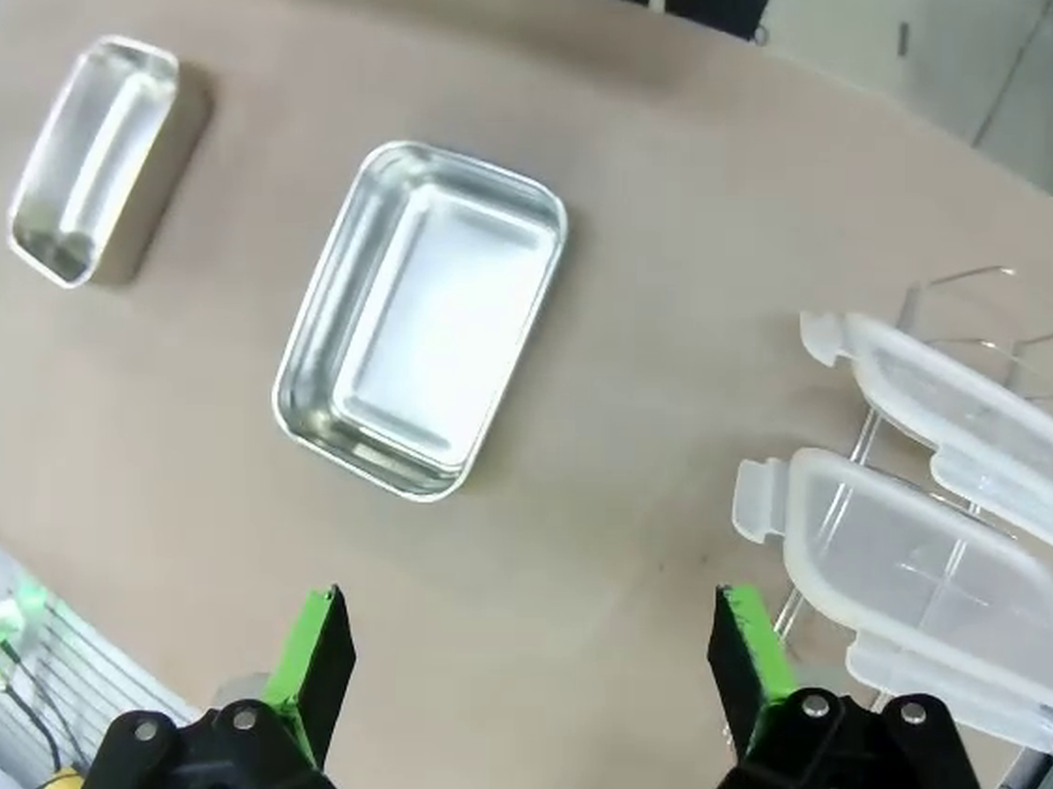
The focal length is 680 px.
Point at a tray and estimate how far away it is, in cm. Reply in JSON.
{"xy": [437, 265], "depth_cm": 41.5}
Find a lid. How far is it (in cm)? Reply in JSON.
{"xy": [890, 563], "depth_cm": 34.8}
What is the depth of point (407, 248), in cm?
42.0
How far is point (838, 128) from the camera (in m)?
0.355
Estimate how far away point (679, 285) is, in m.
0.381
